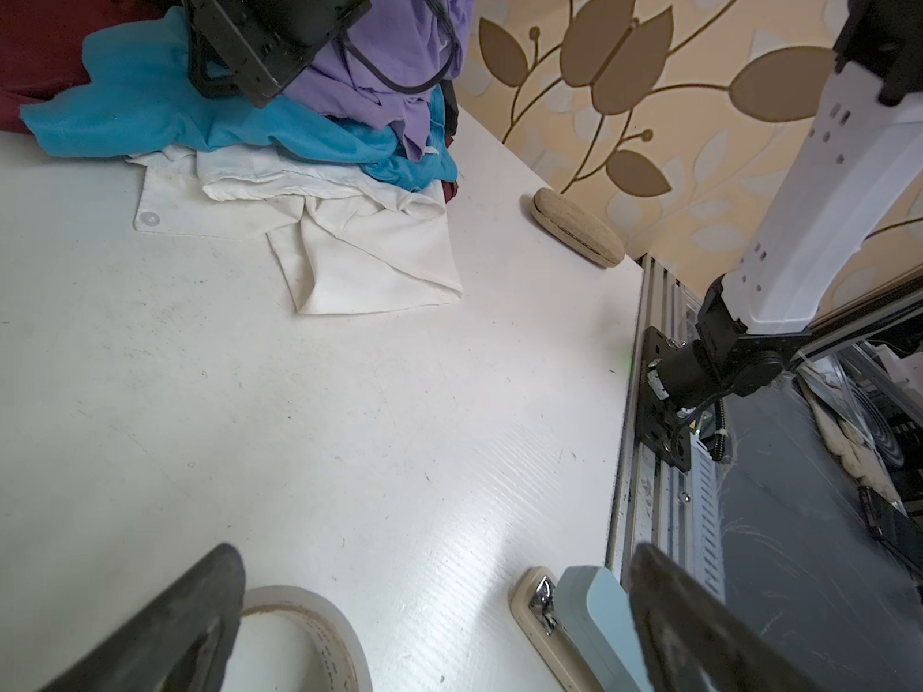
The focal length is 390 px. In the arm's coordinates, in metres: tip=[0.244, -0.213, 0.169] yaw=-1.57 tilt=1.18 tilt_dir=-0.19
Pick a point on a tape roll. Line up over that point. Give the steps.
Tape roll: pixel (298, 645)
Spot straight below the gripper: (326, 617)
Offset right in the image ≈ -0.004 m
Offset up in the image ≈ -0.007 m
Image right, in the arm's axes = (cos(yaw), sin(yaw)) = (cos(-1.57), sin(-1.57)) = (0.001, -1.000)
Image up, in the arm's axes = (-sin(yaw), cos(yaw)) = (1.000, 0.001)
Move = offset right × image right + offset up × image up = -0.004 × (0.001, -1.000) + (-0.007) × (1.000, 0.001) = (-0.007, 0.004) m
New position = tip + move = (0.244, -0.213) + (-0.007, 0.004) = (0.237, -0.209) m
Length of the move = √((-0.007)² + 0.004²) = 0.008 m
Lined up before moving (within 0.02 m)? 0.008 < 0.02, so yes
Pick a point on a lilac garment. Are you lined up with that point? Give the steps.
Lilac garment: pixel (398, 37)
Spot straight below the gripper: (326, 617)
Offset right in the image ≈ -0.024 m, after correcting for the viewing angle (in raw pixels, the point is right of the landing spot)
Offset up in the image ≈ 0.422 m
Image right, in the arm's axes = (cos(yaw), sin(yaw)) = (cos(-1.57), sin(-1.57)) = (0.001, -1.000)
Image up, in the arm's axes = (-sin(yaw), cos(yaw)) = (1.000, 0.001)
Move = offset right × image right + offset up × image up = -0.024 × (0.001, -1.000) + 0.422 × (1.000, 0.001) = (0.422, 0.024) m
New position = tip + move = (0.244, -0.213) + (0.422, 0.024) = (0.666, -0.189) m
Length of the move = √(0.422² + 0.024²) = 0.423 m
Lined up (within 0.02 m)? 0.423 ≥ 0.02, so no
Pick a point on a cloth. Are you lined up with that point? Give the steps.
Cloth: pixel (360, 239)
Spot straight below the gripper: (326, 617)
Offset right in the image ≈ -0.012 m, after correcting for the viewing angle (in raw pixels, the point is right of the landing spot)
Offset up in the image ≈ 0.267 m
Image right, in the arm's axes = (cos(yaw), sin(yaw)) = (cos(-1.57), sin(-1.57)) = (0.001, -1.000)
Image up, in the arm's axes = (-sin(yaw), cos(yaw)) = (1.000, 0.001)
Move = offset right × image right + offset up × image up = -0.012 × (0.001, -1.000) + 0.267 × (1.000, 0.001) = (0.267, 0.012) m
New position = tip + move = (0.244, -0.213) + (0.267, 0.012) = (0.511, -0.201) m
Length of the move = √(0.267² + 0.012²) = 0.267 m
Lined up (within 0.02 m)? 0.267 ≥ 0.02, so no
